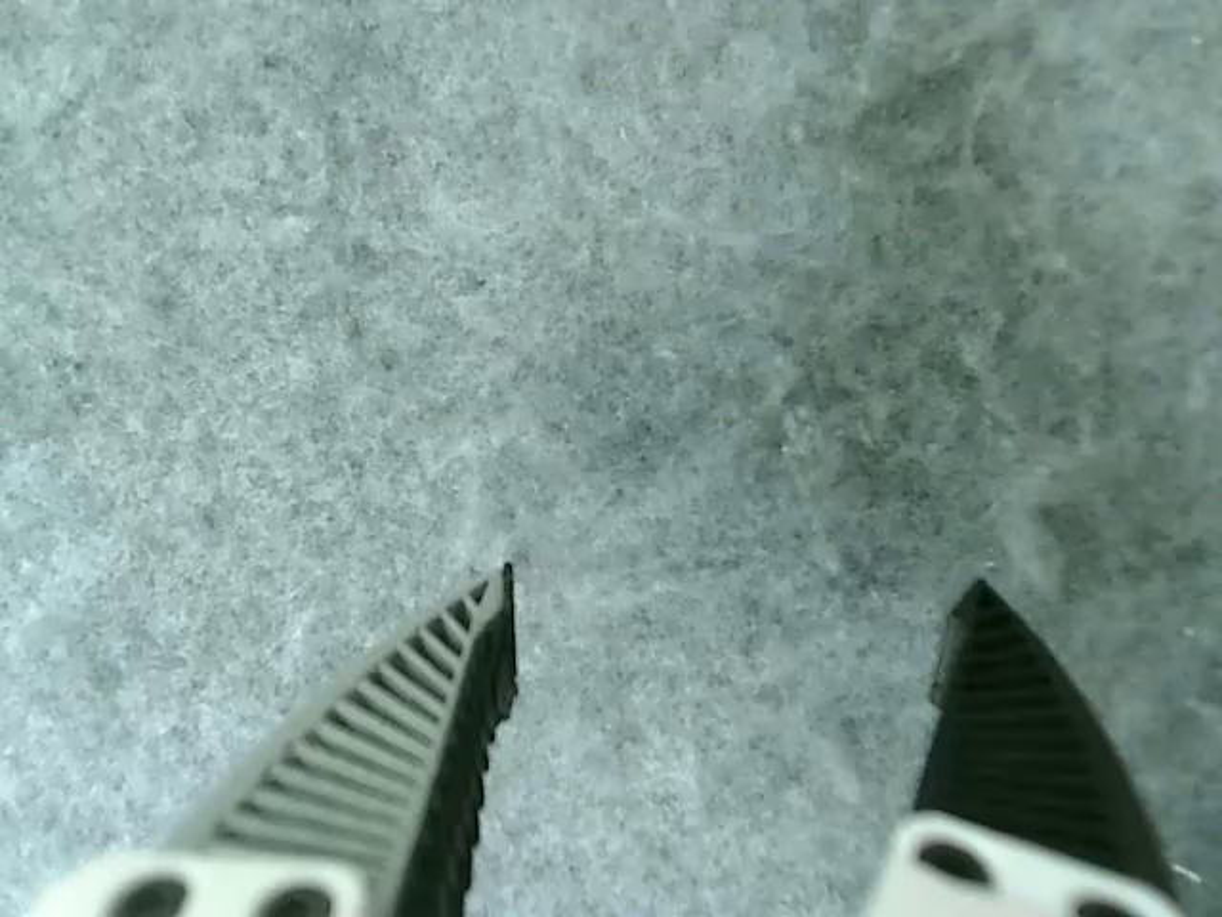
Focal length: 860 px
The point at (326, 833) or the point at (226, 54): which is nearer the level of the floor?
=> the point at (226, 54)
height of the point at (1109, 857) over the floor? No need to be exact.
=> 7 centimeters
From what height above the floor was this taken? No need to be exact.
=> 15 centimeters
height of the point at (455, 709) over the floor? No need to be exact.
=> 6 centimeters
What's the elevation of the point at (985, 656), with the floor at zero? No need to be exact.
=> 4 centimeters
